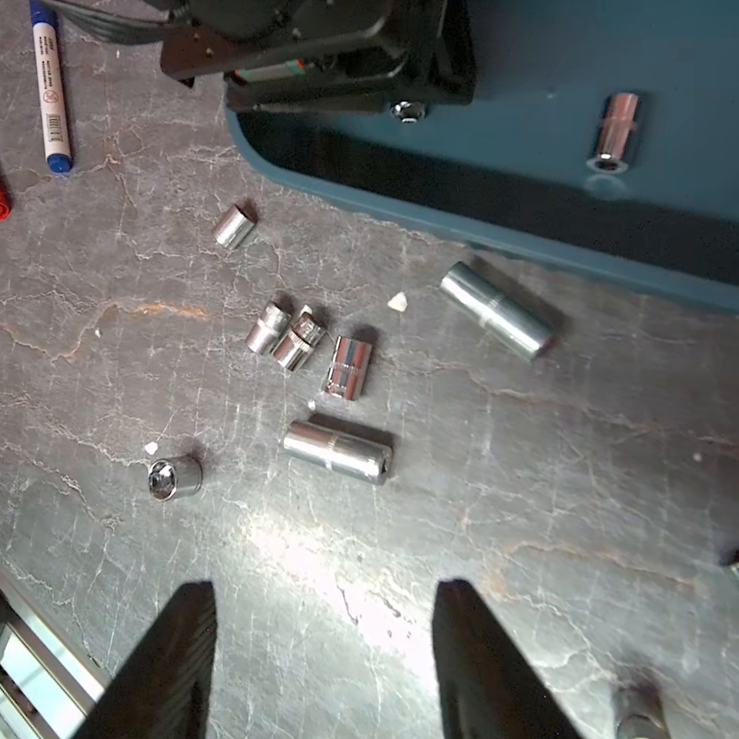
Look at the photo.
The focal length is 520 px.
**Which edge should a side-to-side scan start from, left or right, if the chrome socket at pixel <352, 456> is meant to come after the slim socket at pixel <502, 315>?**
right

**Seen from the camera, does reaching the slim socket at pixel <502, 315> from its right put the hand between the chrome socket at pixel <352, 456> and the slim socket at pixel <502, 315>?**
no

